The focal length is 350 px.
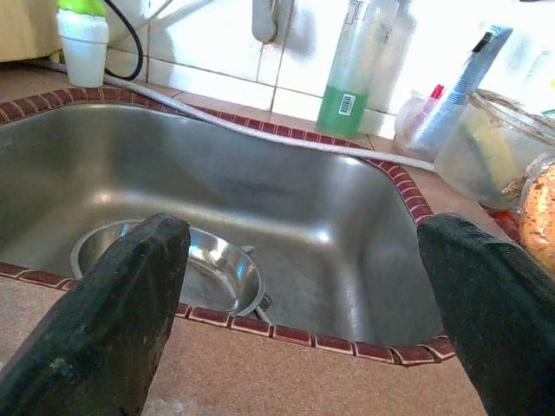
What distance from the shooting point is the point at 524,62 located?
18.44 inches

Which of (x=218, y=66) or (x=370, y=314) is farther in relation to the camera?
(x=218, y=66)

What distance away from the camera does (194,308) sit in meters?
0.163

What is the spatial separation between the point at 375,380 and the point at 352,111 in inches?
14.92

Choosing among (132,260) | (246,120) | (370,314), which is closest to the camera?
(132,260)

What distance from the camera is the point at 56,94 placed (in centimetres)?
39.7

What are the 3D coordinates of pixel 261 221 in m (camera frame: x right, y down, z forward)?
(-0.024, 0.025, 0.500)

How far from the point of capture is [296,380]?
140 millimetres

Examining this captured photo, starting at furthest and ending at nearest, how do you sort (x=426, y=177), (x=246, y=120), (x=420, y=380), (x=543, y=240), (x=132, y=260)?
(x=246, y=120)
(x=426, y=177)
(x=543, y=240)
(x=420, y=380)
(x=132, y=260)

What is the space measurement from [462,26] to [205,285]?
0.467 meters

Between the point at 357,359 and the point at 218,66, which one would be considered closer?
the point at 357,359

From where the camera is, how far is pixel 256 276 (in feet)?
1.144

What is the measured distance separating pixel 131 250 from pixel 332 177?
1.319 ft

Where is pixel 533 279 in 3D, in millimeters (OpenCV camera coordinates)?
(48, 14, 64)

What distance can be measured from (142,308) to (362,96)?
445 mm

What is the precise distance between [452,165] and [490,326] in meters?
0.359

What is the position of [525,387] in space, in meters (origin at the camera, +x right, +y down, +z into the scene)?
(0.045, 0.033, 0.062)

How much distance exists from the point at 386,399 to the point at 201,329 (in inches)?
3.22

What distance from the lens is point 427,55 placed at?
0.480 m

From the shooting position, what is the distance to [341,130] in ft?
1.564

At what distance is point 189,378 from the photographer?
13.0 centimetres

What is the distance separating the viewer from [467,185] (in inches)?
14.77

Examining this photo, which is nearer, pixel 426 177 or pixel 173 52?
pixel 426 177
